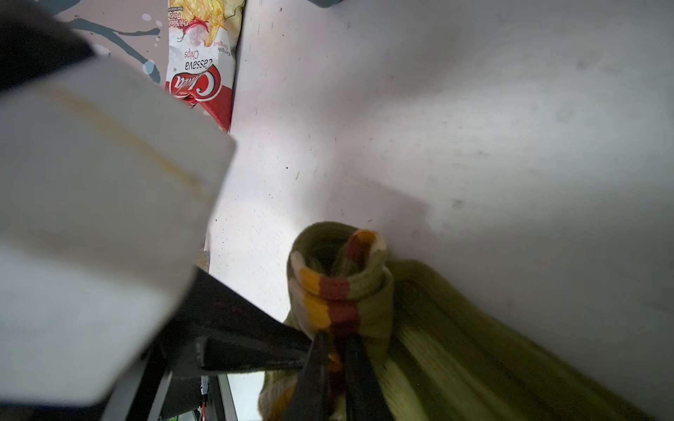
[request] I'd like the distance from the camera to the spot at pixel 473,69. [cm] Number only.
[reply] 8.3
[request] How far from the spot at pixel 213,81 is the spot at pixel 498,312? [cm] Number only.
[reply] 46.8
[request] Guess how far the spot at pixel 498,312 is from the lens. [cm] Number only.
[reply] 7.5
